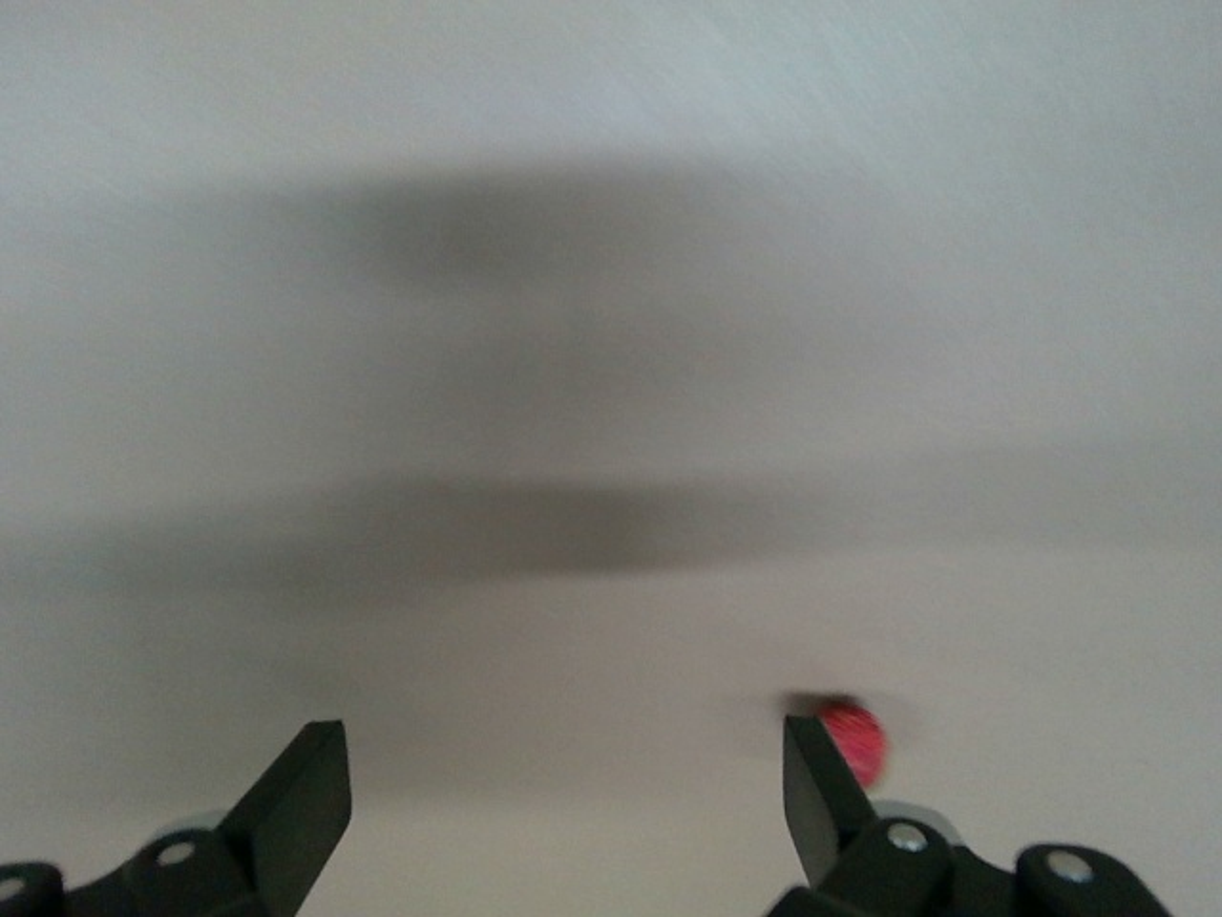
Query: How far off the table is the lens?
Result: 230 millimetres
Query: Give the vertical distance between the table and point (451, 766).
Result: 0 millimetres
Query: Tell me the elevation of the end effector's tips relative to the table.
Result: 103 millimetres
